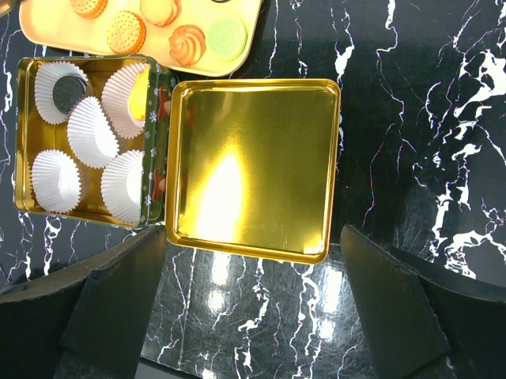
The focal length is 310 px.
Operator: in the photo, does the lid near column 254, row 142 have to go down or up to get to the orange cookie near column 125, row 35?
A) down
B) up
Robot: B
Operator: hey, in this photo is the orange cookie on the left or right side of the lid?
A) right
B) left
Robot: B
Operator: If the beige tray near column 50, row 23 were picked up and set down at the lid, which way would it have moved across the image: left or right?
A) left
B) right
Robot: B
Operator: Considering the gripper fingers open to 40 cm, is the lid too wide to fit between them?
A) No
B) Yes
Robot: A
